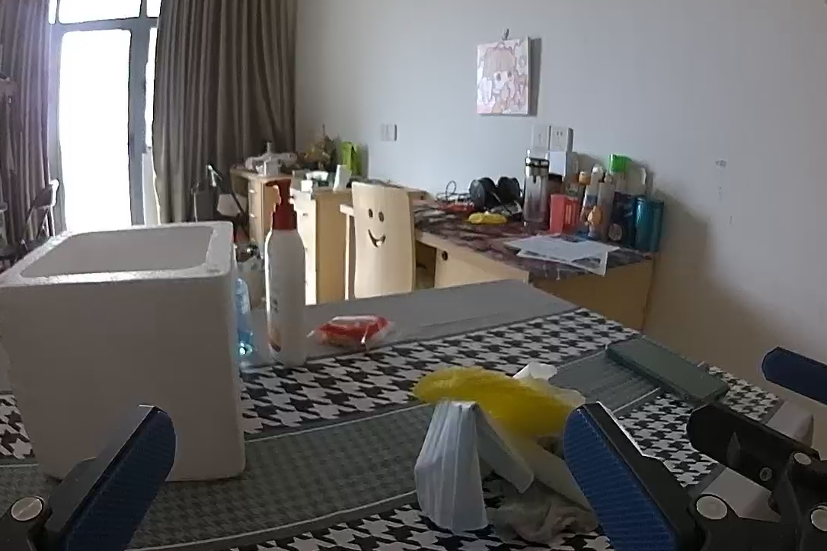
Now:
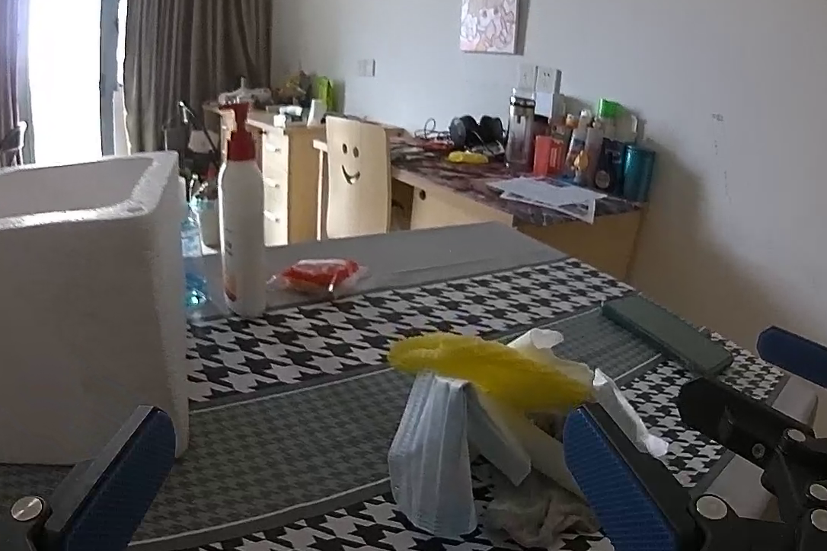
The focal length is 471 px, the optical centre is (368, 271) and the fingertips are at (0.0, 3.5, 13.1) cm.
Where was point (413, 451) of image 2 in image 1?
[434, 463]
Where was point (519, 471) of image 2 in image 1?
[524, 480]
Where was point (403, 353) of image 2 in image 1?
[425, 387]
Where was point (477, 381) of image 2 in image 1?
[485, 405]
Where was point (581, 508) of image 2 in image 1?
[578, 510]
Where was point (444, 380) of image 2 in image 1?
[457, 404]
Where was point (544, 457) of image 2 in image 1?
[546, 469]
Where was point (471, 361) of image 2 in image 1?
[480, 388]
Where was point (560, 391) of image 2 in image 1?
[557, 415]
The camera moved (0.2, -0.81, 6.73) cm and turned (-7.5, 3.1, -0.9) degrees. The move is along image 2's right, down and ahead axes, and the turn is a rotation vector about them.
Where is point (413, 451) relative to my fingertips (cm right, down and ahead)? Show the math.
Match in image 1: (434, 463)
Lens distortion: too large to triangulate
Estimated depth ≈ 23.1 cm
Right of the camera ≈ 2.3 cm
Down from the camera ≈ 9.4 cm
Offset = (right, down, depth) - fingertips = (2.3, 9.4, 23.1) - (0.0, 3.5, 13.1) = (2.3, 5.9, 10.0) cm
Between the fingers? no
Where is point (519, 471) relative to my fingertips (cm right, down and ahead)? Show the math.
Match in image 1: (524, 480)
Lens distortion: too large to triangulate
Estimated depth ≈ 24.2 cm
Right of the camera ≈ 8.7 cm
Down from the camera ≈ 11.5 cm
Offset = (right, down, depth) - fingertips = (8.7, 11.5, 24.2) - (0.0, 3.5, 13.1) = (8.7, 8.0, 11.1) cm
Between the fingers? no
